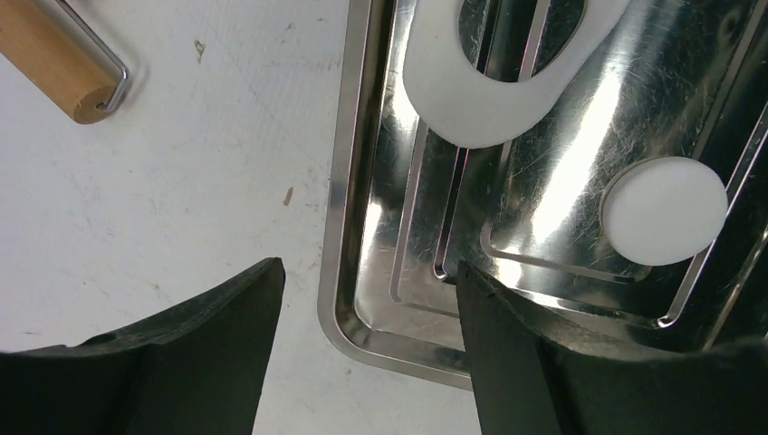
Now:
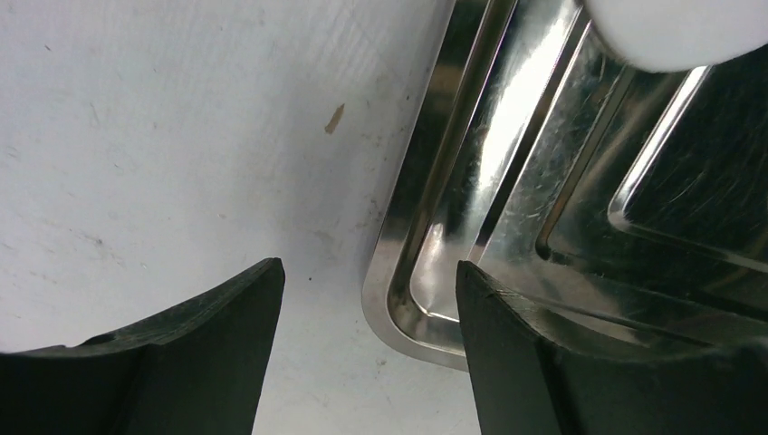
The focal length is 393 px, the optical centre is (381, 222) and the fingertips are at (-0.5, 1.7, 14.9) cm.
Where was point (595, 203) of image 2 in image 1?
[469, 238]
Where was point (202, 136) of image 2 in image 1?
[213, 213]
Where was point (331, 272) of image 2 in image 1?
[301, 299]
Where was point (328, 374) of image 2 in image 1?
[311, 383]
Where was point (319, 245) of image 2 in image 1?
[290, 280]
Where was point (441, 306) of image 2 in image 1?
[381, 323]
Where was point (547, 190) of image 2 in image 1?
[431, 231]
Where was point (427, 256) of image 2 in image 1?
[362, 283]
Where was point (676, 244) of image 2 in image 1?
[540, 263]
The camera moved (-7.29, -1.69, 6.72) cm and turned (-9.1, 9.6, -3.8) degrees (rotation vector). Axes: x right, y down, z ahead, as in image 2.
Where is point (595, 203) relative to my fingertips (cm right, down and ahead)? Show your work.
Match in image 1: (469, 238)
Lens distortion: small
Without the rotation = (469, 238) rotated by (9.1, -9.6, 3.8) degrees = (403, 179)
Shift in x = 403 - 595 = -192 px
Pixels from centre = 403 - 381 = 22 px
Depth = (focal length × move right - pixels from centre × move ahead) / shift = (393 × (-7.29) - 22 × 6.72) / (-192) = (-2864.97 - 147.84) / (-192) = -3012.81 / (-192) = 15.7 cm
Right of the camera = (x - centre x) × depth / focal length = (595 - 381) × 15.7 / 393 = 8.5 cm
Down from the camera = (y - centre y) × depth / focal length = (203 - 222) × 15.7 / 393 = -0.8 cm
From the fingertips = (right, down, depth) - fingertips = (8.5, -0.8, 15.7) - (-0.5, 1.7, 14.9) = (9.0, -2.5, 0.8) cm
Would the fingertips close on that exact spot? no
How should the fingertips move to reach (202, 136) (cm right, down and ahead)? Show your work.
Match in image 1: (213, 213)
Lens distortion: small
Without the rotation = (213, 213) rotated by (9.1, -9.6, 3.8) degrees = (127, 131)
Shift in x = 127 - 202 = -75 px
Pixels from centre = 127 - 381 = -254 px
Depth = (focal length × move right - pixels from centre × move ahead) / shift = (393 × (-7.29) - (-254) × 6.72) / (-75) = (-2864.97 - (-1706.88)) / (-75) = -1158.09 / (-75) = 15.4 cm
Right of the camera = (x - centre x) × depth / focal length = (202 - 381) × 15.4 / 393 = -7.0 cm
Down from the camera = (y - centre y) × depth / focal length = (136 - 222) × 15.4 / 393 = -3.4 cm
From the fingertips = (right, down, depth) - fingertips = (-7.0, -3.4, 15.4) - (-0.5, 1.7, 14.9) = (-6.5, -5.1, 0.5) cm
Would the fingertips close on that exact spot? no
